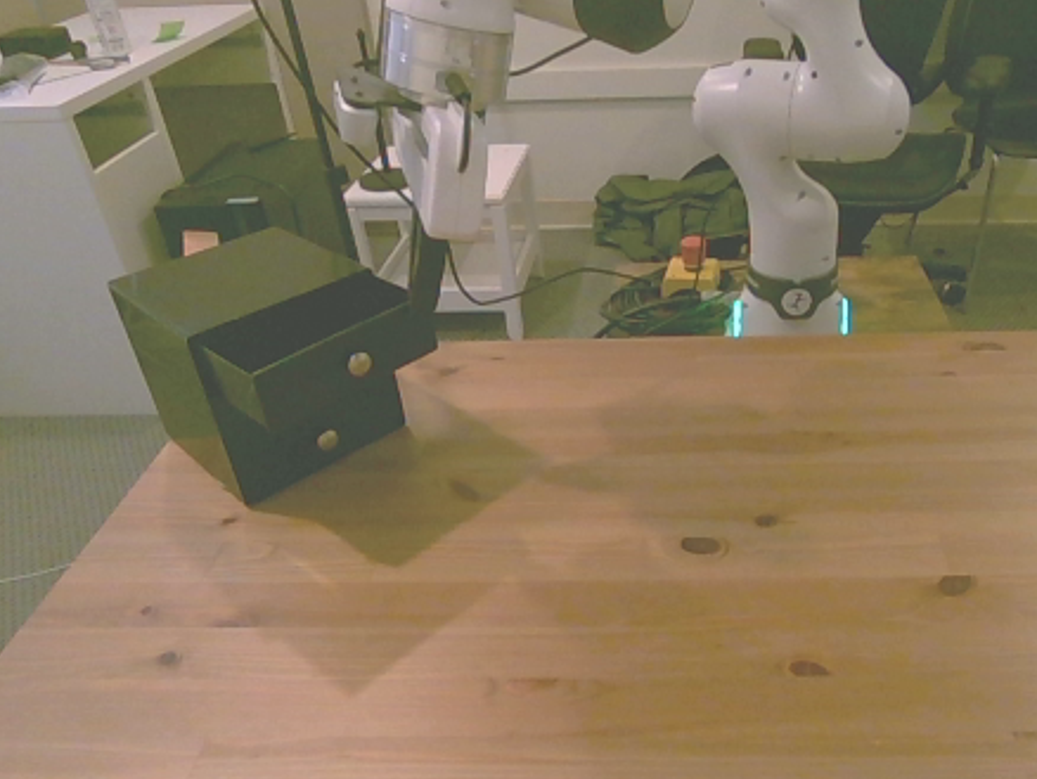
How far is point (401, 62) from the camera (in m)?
0.608
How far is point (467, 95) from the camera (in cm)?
57.4
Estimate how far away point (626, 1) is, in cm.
61.6
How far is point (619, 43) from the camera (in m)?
0.646
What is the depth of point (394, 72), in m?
0.615
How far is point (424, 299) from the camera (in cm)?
71.6
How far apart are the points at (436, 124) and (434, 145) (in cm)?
1.3
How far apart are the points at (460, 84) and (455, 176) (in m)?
0.061
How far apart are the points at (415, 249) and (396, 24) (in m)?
0.158
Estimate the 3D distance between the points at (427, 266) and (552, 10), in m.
0.206
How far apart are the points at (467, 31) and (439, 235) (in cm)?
15.0
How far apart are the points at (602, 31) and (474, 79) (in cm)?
9.8
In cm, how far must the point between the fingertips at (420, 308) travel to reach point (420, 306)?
1.0
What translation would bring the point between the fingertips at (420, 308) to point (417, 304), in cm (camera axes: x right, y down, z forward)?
0.1, -0.2, -1.2
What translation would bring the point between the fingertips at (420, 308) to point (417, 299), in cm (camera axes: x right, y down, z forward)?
0.2, -0.6, -1.5
